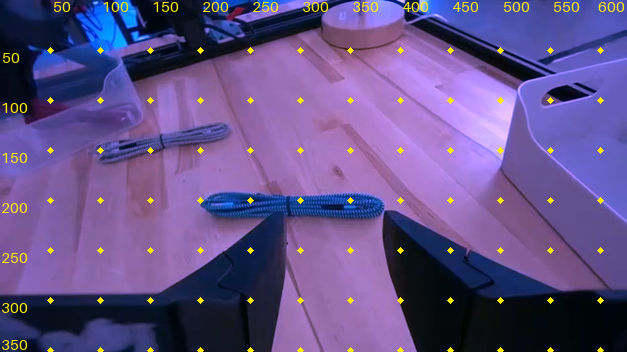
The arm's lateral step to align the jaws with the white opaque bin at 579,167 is 24 cm right.
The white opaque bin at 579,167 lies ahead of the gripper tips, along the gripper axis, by 18 cm.
